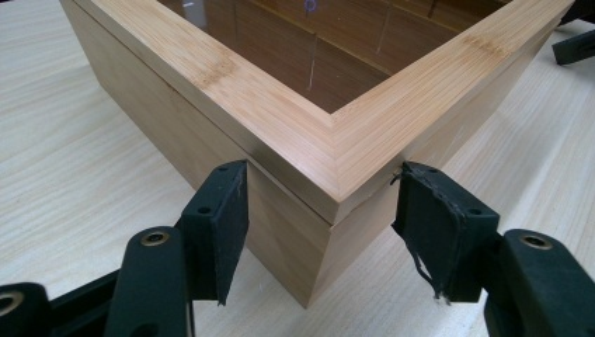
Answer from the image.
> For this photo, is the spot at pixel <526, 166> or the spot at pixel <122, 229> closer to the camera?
the spot at pixel <122, 229>
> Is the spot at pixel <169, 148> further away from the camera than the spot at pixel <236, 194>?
yes
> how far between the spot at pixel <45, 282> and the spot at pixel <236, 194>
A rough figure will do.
0.13 m
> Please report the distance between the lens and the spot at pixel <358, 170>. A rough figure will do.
0.08 m
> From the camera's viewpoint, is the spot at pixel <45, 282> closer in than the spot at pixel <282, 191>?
no
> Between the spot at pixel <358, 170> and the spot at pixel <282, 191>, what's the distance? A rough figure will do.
0.02 m
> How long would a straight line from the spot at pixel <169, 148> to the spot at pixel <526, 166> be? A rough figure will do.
0.24 m
